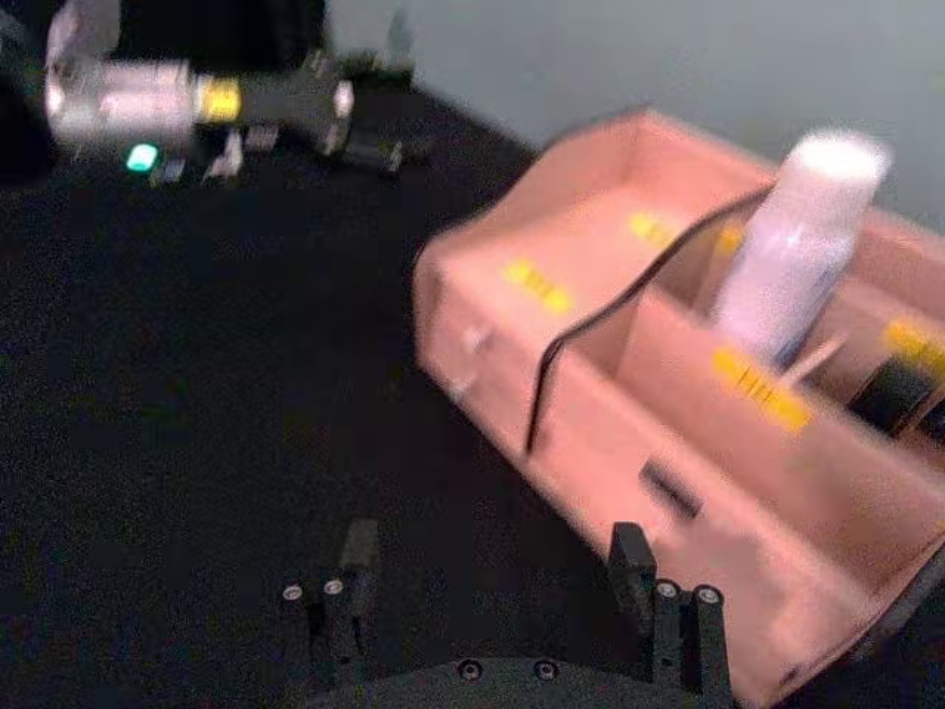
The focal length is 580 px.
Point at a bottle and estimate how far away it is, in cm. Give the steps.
Pixel: (795, 251)
Edges: (755, 213), (844, 265)
Span in pixels = √((844 − 755)² + (265 − 213)²) = 103 px
Actual span ≈ 4.2 cm
Distance from the camera = focal length × actual span ÷ span in pixels = 580 × 4.2 ÷ 103 = 23.7 cm
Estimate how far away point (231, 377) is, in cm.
38.7
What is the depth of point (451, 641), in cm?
27.2
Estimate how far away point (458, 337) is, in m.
0.360
